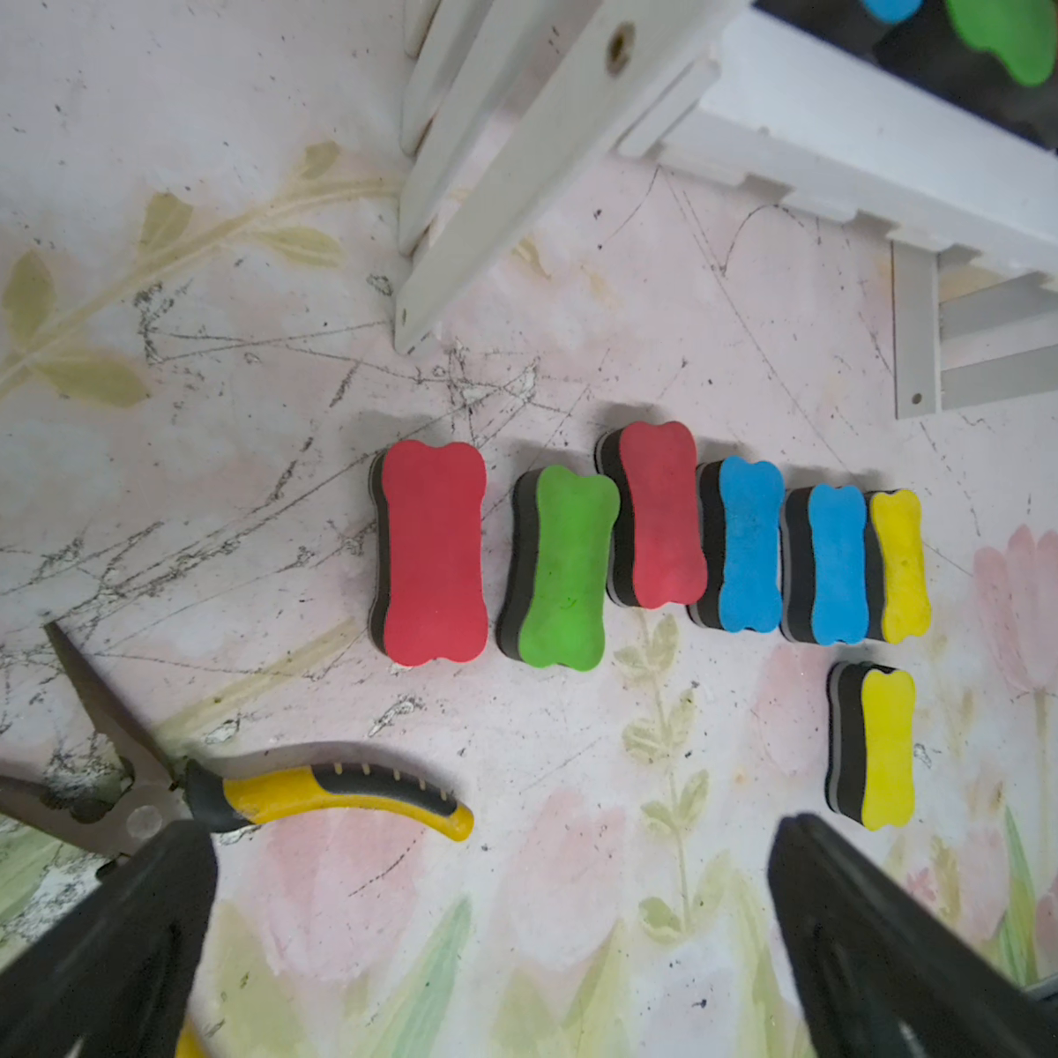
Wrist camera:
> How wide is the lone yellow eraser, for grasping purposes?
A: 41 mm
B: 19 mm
A
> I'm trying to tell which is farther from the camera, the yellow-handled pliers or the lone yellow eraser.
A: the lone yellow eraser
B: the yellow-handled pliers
A
